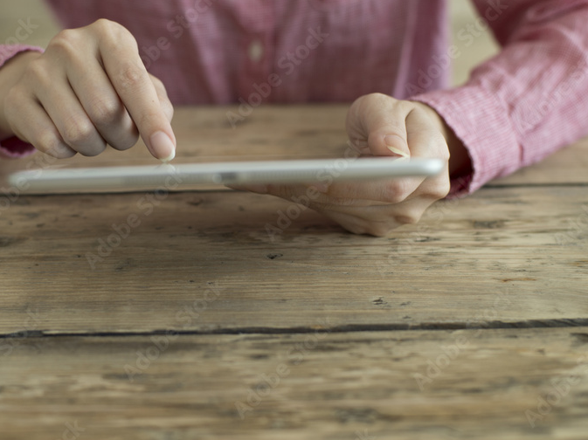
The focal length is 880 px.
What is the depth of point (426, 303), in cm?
48.6
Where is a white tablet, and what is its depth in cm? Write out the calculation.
Position in the image: (218, 175)
Opposite edges: (9, 178), (442, 164)
Span in pixels = sqrt((442 - 9)^2 + (178 - 164)^2) = 433 px
Actual span ≈ 21.4 cm
Depth = focal length * actual span / span in pixels = 880 * 21.4 / 433 = 43.5 cm
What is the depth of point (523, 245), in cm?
54.1
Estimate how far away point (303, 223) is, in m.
0.573
